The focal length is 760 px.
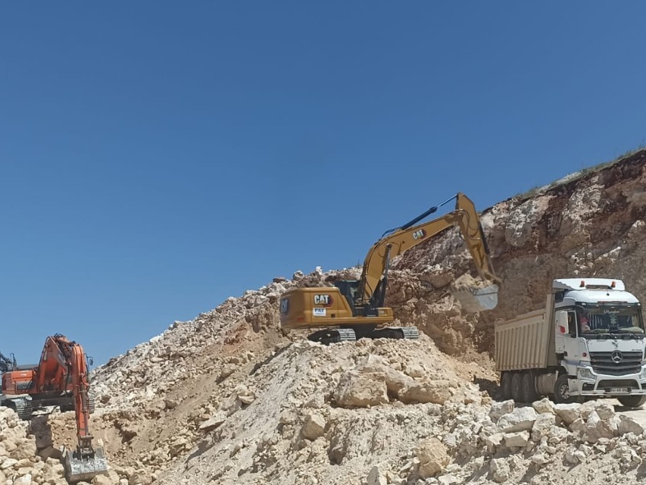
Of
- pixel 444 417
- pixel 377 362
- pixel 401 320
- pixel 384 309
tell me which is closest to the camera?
pixel 444 417

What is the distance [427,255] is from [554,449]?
842 inches

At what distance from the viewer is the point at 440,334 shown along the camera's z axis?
3028 centimetres

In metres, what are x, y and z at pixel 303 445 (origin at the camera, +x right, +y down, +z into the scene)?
(-0.42, 4.56, 17.09)

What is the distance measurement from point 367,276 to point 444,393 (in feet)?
19.2

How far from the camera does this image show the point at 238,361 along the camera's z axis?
84.3ft

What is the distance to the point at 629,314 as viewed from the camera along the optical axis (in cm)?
1777

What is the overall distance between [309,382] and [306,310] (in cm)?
359

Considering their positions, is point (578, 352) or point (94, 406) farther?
point (94, 406)

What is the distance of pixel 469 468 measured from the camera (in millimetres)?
13052

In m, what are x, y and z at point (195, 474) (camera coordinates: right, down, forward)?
(-3.07, 5.61, 18.67)

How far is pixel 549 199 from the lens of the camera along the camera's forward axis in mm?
30348

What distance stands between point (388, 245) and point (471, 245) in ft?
8.54

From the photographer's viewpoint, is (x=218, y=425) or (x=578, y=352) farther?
(x=218, y=425)

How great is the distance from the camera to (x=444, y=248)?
107 ft

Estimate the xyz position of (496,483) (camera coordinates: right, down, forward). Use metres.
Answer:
(2.88, 4.01, 12.28)

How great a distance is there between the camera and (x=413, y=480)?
45.0 ft

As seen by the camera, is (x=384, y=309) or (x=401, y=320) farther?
(x=401, y=320)

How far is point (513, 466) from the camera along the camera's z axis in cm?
1233

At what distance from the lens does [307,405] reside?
18487 millimetres

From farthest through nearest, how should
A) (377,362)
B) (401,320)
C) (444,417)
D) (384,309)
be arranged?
(401,320), (384,309), (377,362), (444,417)

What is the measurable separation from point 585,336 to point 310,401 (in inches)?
268

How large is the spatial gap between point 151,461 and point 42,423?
13.2 feet
